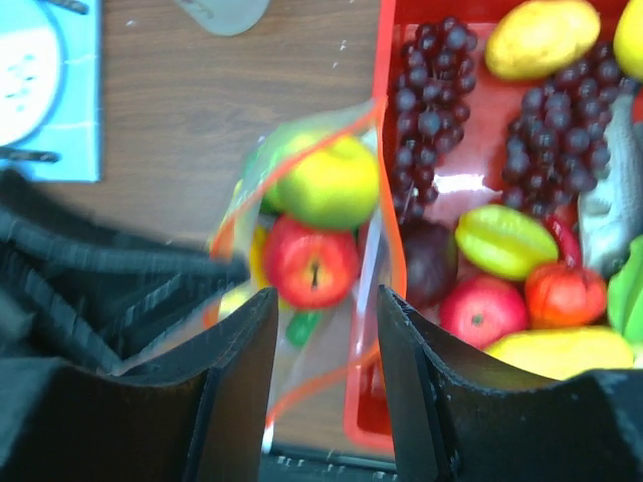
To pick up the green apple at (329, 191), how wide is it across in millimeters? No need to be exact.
68

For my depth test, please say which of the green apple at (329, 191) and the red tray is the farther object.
red tray

